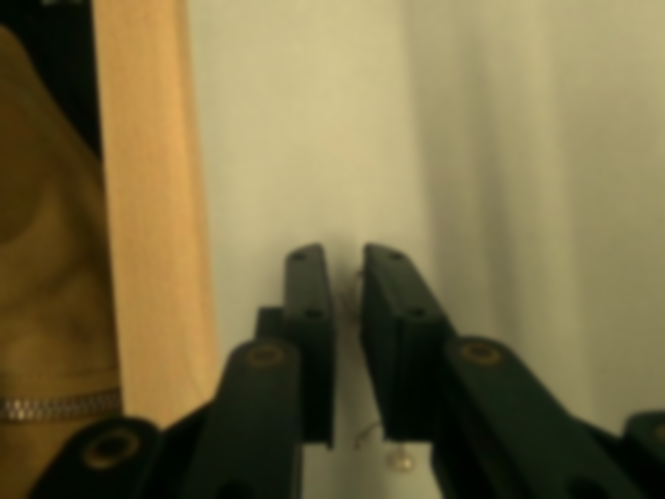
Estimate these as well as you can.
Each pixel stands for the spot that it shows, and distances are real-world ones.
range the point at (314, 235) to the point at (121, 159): 3 in
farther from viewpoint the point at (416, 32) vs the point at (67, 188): the point at (67, 188)
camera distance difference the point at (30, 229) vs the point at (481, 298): 1 in
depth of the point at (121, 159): 5 in
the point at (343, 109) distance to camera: 5 in
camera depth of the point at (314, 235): 5 in
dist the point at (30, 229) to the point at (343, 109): 4 in
